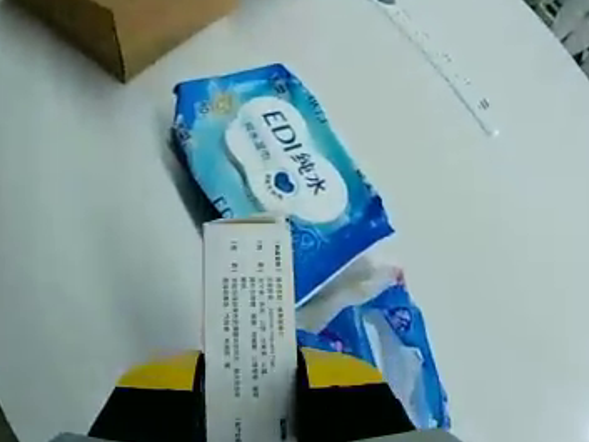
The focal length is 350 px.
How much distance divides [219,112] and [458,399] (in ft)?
1.050

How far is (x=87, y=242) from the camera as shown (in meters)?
0.230

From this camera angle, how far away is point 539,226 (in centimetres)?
36.0

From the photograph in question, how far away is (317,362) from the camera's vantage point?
9.9cm

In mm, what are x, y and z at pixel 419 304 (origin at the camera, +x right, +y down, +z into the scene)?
(109, 72, 285)

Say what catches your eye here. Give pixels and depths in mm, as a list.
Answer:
- white printed label strip (249, 381): 93 mm
- white round table (49, 222): 225 mm

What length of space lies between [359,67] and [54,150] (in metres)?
0.319

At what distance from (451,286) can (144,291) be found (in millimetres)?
260

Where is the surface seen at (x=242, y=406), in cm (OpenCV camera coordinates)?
(-1.3, 5.4, 9.1)

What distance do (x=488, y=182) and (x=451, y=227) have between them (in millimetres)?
89

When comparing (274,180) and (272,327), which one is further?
(274,180)

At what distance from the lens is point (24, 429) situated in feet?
0.556

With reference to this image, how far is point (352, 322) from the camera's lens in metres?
0.211

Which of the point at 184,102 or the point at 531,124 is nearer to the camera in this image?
the point at 184,102

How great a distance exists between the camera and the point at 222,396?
9.1 cm

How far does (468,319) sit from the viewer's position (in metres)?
0.293

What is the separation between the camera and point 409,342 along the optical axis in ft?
0.689

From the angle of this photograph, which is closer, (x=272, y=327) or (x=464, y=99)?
(x=272, y=327)
